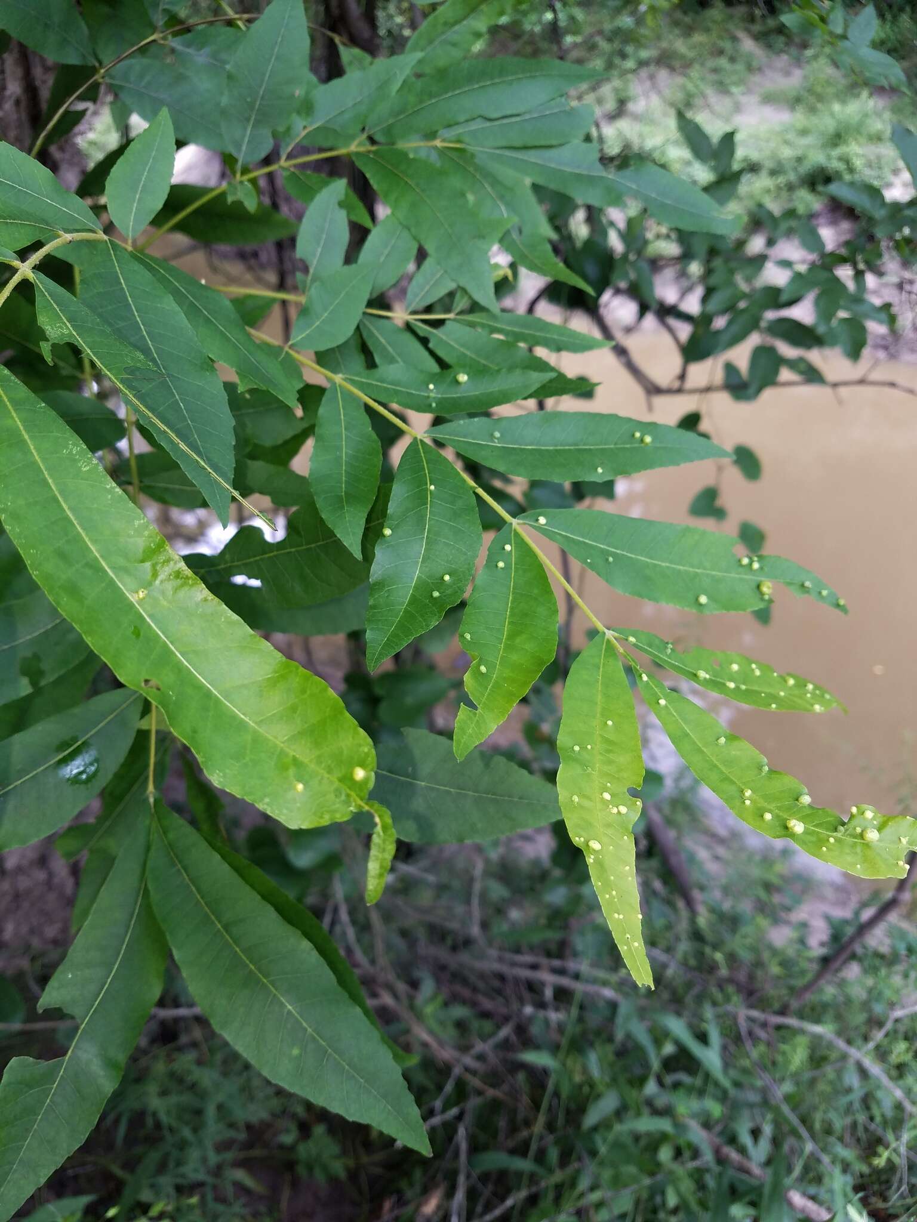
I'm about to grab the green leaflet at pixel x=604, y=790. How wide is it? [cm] 2.1 centimetres
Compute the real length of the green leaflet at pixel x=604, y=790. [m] 0.086 metres
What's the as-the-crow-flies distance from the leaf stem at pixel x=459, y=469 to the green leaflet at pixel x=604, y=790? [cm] 11.9 centimetres
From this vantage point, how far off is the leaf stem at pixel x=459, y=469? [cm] 31.6 centimetres
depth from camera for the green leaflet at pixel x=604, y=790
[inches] 9.7 inches
